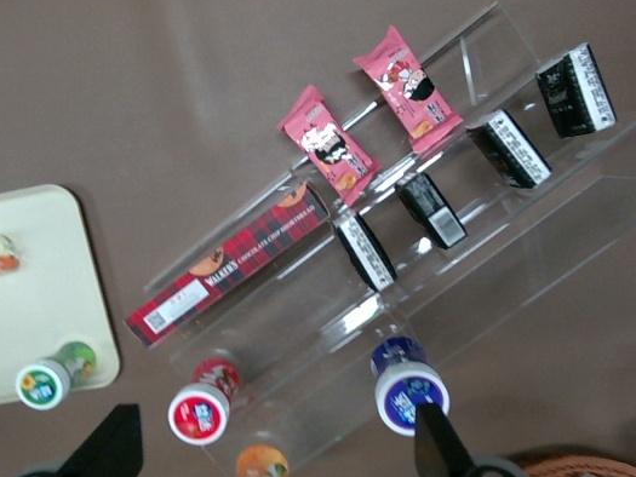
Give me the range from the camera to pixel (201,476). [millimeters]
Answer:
Roughly 619 mm
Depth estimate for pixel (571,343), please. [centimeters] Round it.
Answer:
Roughly 58 cm
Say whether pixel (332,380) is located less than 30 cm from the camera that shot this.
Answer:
No
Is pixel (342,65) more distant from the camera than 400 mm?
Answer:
Yes
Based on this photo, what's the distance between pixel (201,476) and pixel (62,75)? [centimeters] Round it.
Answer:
Roughly 54 cm
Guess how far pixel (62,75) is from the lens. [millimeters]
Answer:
Roughly 556 mm
